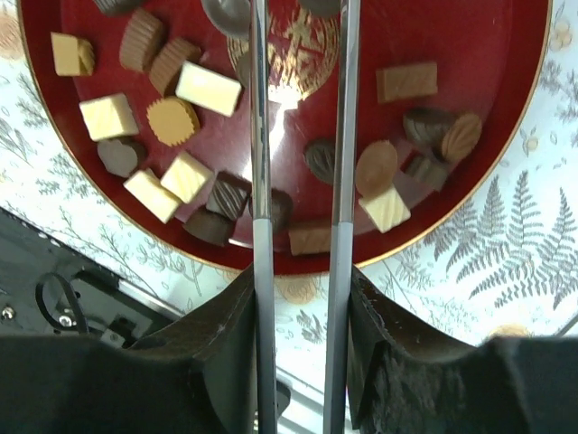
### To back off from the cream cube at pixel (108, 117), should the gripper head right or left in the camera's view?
Right

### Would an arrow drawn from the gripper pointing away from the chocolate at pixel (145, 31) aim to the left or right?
Right

